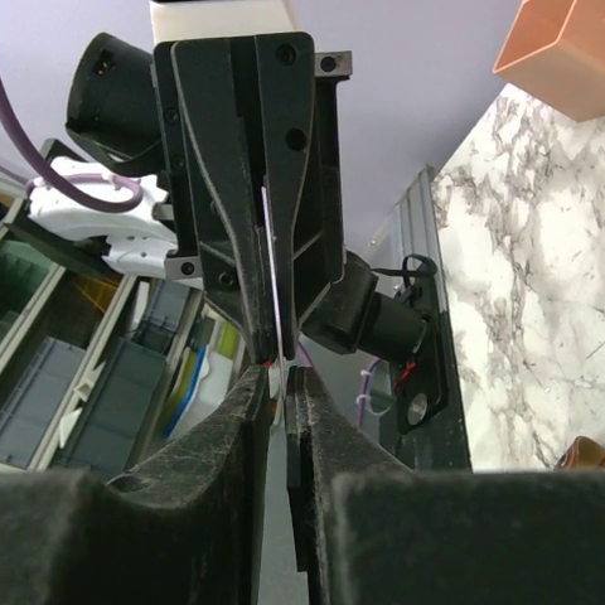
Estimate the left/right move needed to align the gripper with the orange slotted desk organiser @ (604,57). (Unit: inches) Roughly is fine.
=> Right by 8 in
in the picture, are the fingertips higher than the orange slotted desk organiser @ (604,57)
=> No
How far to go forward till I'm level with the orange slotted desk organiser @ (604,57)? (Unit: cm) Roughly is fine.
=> 29 cm
